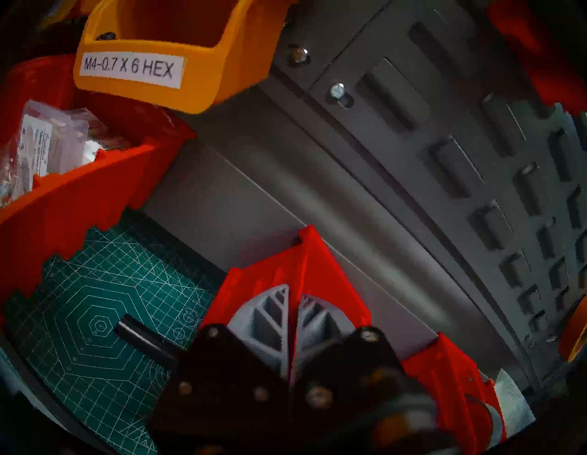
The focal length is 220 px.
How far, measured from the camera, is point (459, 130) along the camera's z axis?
13.9 cm

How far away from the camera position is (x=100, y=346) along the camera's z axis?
0.143 metres

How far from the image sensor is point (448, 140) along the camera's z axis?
5.61 inches

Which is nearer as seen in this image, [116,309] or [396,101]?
[396,101]

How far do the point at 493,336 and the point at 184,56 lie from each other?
42.9cm

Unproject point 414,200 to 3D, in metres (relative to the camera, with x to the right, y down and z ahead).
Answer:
(0.099, -0.023, 0.175)

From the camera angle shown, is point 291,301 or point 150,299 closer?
point 291,301

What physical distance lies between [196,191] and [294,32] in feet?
0.413

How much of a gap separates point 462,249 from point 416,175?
0.284ft

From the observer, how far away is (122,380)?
13.9 cm

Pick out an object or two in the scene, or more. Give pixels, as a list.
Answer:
- red wall [317, 270]

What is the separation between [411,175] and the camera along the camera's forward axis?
0.164 meters

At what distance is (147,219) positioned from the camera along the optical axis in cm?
25.7

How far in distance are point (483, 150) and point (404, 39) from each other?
0.097 meters

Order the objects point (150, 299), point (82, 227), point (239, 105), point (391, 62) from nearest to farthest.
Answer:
point (82, 227) < point (391, 62) < point (239, 105) < point (150, 299)

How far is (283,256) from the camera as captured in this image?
0.153 meters

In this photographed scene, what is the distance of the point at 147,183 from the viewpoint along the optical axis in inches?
5.44

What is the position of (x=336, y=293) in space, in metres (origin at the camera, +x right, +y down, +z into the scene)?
(0.034, 0.051, 0.172)
